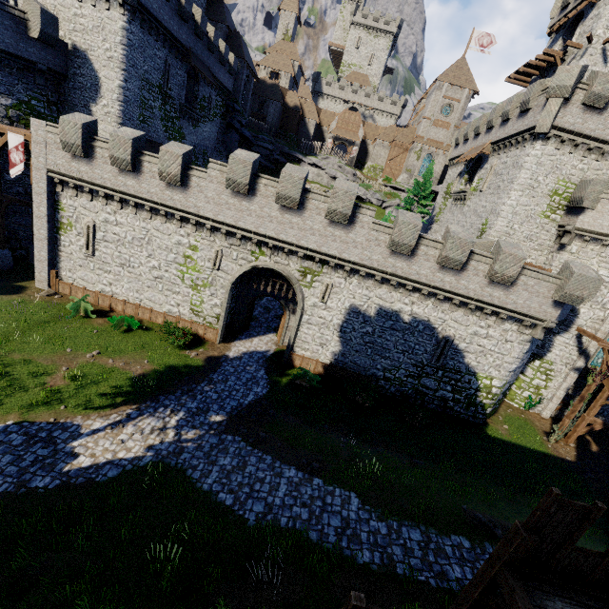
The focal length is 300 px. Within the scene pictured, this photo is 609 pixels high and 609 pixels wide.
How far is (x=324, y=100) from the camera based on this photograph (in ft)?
226

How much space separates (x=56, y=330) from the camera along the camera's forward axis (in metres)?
18.1

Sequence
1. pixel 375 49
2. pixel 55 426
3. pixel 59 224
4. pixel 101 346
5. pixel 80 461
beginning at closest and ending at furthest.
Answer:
pixel 80 461 → pixel 55 426 → pixel 101 346 → pixel 59 224 → pixel 375 49

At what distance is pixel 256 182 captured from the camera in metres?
17.5

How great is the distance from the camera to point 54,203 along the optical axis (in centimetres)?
1995

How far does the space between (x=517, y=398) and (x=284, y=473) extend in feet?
73.6

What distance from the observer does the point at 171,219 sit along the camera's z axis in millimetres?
19406

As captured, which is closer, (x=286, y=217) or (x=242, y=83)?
(x=286, y=217)

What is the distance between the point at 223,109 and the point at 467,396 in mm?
42470

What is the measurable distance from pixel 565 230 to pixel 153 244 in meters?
29.4

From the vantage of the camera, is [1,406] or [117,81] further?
[117,81]

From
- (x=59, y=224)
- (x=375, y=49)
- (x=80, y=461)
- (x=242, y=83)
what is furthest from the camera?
(x=375, y=49)

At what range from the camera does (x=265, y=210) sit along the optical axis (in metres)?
18.0

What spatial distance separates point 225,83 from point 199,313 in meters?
31.7

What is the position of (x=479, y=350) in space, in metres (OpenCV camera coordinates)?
(11.39, 3.01, 19.86)

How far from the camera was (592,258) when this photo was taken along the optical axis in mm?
21734

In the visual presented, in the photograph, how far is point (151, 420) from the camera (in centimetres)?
1409

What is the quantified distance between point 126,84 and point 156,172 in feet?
36.7

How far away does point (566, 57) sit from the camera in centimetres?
3094

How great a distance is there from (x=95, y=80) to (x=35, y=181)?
9.90 meters

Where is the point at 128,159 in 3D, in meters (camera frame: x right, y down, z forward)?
(-10.11, -8.35, 17.53)

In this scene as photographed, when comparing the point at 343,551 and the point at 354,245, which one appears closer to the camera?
the point at 343,551

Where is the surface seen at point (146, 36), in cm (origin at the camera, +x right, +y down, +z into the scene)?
(-1219, -2062, 2344)
